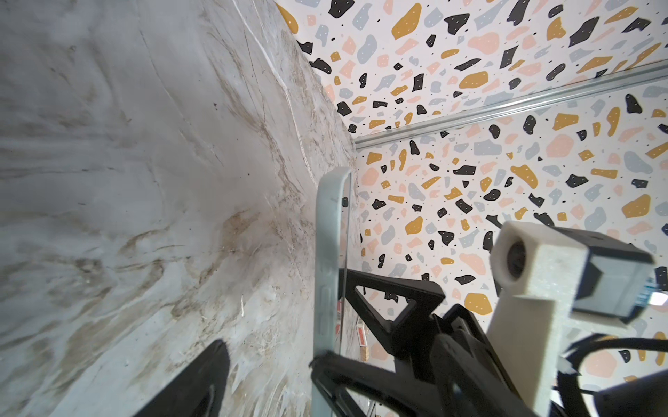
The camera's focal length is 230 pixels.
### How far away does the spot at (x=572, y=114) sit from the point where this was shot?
About 61.4 cm.

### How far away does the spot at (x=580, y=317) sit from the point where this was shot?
About 10.4 cm.

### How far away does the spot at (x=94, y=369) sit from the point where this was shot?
About 12.5 cm.

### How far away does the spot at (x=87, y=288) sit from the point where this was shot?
About 12.5 cm.

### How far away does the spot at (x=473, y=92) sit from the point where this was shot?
About 60.9 cm.

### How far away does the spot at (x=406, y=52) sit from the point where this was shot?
About 48.7 cm.

